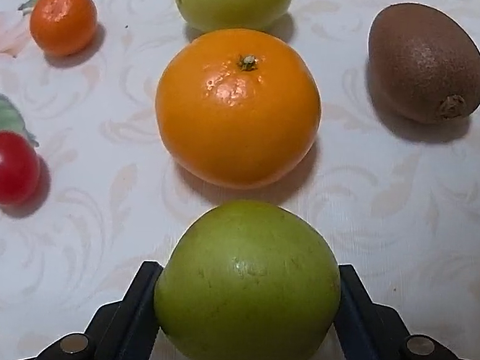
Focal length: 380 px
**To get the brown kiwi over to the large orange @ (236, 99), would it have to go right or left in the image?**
left

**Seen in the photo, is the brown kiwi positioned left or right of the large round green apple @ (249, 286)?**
right

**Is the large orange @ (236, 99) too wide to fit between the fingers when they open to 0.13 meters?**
Nope

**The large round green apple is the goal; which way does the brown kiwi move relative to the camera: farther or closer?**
closer

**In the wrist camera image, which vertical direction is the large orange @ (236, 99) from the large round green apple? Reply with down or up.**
up

